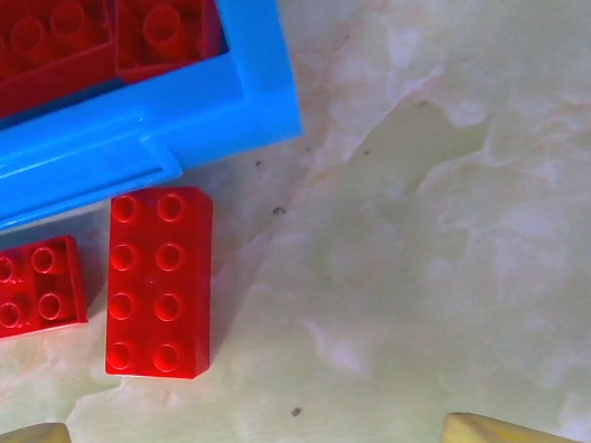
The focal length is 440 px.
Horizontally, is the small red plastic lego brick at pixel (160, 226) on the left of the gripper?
Yes.
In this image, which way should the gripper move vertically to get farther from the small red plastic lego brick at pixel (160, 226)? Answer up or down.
down
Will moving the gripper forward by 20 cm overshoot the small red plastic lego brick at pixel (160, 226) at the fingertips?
Yes.
